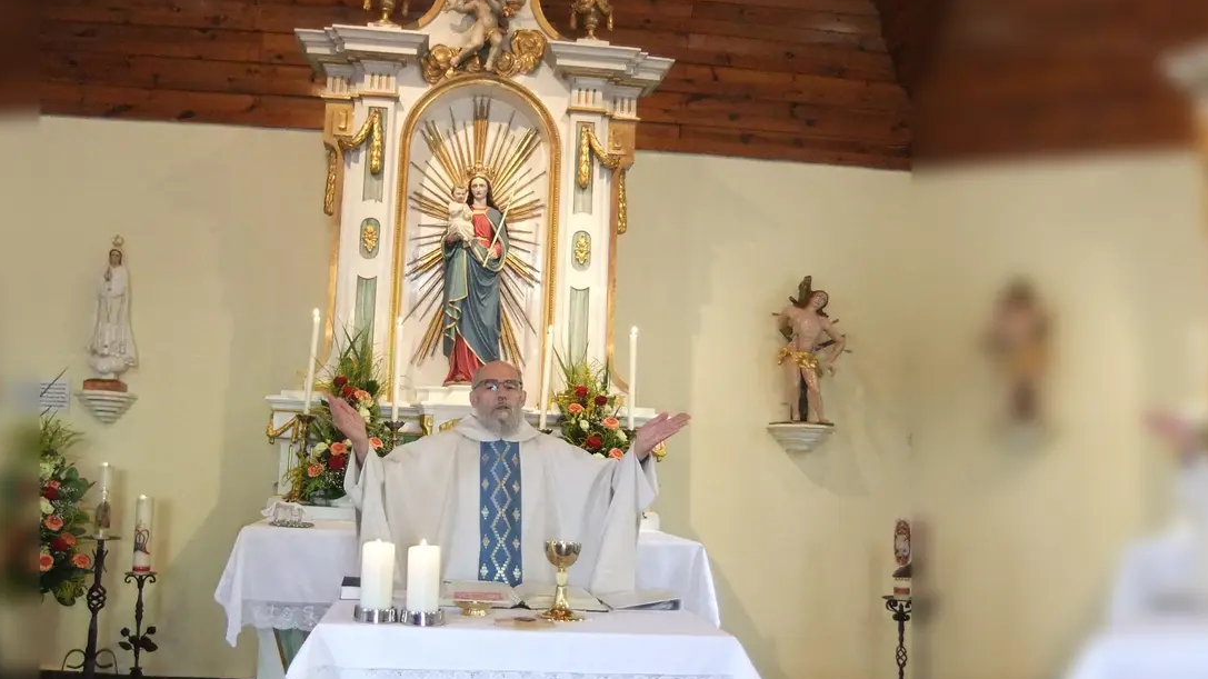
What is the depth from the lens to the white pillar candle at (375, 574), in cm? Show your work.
Edges: (379, 539), (375, 610)
True span parallel to the image plane ≈ 24.0 cm
Span in the image = √((379 − 375)² + (610 − 539)²) = 71 px
Focal length ≈ 1220 px
Depth = focal length × true span ÷ span in the image = 1220 × 24.0 ÷ 71 = 412.4 cm
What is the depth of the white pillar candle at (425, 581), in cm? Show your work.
Edges: (424, 540), (422, 613)
True span parallel to the image plane ≈ 24.5 cm
Span in the image = √((424 − 422)² + (613 − 540)²) = 73 px
Depth = focal length × true span ÷ span in the image = 1220 × 24.5 ÷ 73 = 409.5 cm
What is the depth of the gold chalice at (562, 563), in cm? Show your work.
Edges: (563, 540), (556, 621)
True span parallel to the image plane ≈ 29.4 cm
Span in the image = √((563 − 556)² + (621 − 540)²) = 81 px
Depth = focal length × true span ÷ span in the image = 1220 × 29.4 ÷ 81 = 442.8 cm
